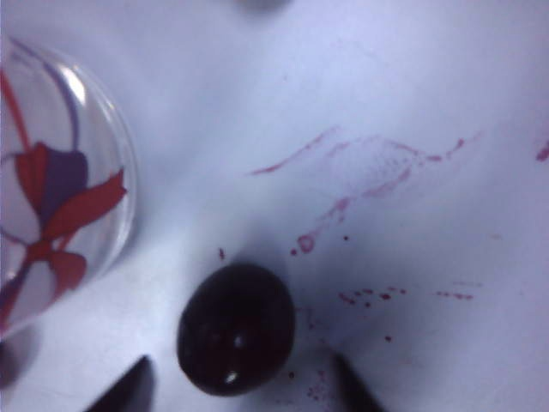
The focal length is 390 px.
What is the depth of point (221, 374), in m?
0.09
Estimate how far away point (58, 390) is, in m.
0.12
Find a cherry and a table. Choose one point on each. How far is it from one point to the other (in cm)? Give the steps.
Cherry: pixel (238, 328), depth ≈ 8.5 cm
Table: pixel (360, 172), depth ≈ 9.6 cm
Difference across the image ≈ 4.5 cm
Depth difference = 9.6 - 8.5 = 1.1 cm
Total distance = √(difference across the image² + depth difference²) = √(4.5² + 1.1²) = 4.6 cm
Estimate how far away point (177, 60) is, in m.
0.10
